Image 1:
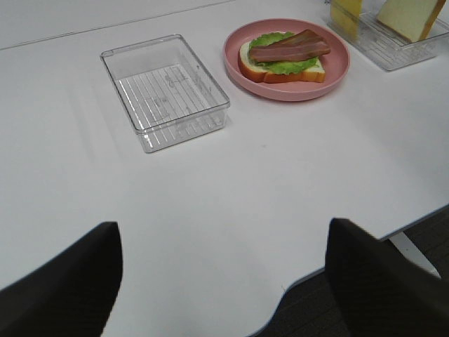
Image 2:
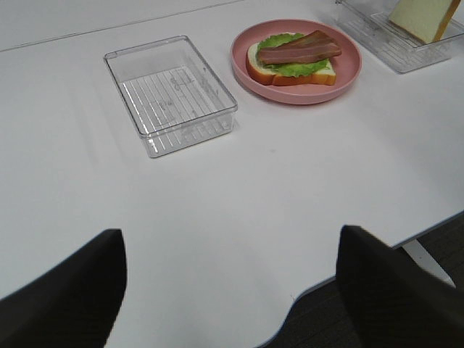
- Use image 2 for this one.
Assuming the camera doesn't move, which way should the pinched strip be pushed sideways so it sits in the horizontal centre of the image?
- Left
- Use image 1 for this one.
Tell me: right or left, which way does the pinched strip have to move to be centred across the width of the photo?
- Left
